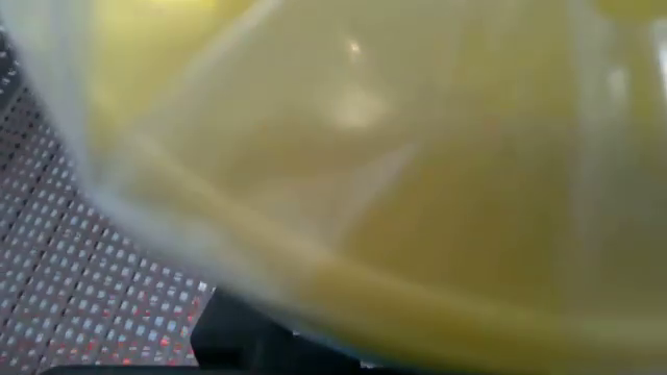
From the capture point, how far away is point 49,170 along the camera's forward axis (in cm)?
29.6

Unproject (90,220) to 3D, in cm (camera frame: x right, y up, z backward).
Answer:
(-19.9, -2.4, -28.3)

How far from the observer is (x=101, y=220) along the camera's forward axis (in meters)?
0.283

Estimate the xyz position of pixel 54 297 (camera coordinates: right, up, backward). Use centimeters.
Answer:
(-21.9, -8.4, -27.1)

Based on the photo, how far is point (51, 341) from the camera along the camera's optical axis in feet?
0.866

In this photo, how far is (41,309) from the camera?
270 mm

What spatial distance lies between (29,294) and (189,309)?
136 millimetres

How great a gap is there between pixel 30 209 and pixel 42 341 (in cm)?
10.7

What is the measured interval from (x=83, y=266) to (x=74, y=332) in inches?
1.95

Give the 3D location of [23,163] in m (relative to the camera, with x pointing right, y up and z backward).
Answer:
(-0.269, 0.024, -0.300)

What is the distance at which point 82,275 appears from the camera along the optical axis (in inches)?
10.73

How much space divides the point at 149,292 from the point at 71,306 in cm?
6.6

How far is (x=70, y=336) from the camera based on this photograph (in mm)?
261

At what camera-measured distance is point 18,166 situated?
0.300 m

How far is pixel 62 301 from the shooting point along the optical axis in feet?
0.883

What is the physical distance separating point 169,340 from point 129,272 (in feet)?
0.202

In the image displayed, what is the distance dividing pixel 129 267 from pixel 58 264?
0.063 meters

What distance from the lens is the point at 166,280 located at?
26.3 centimetres
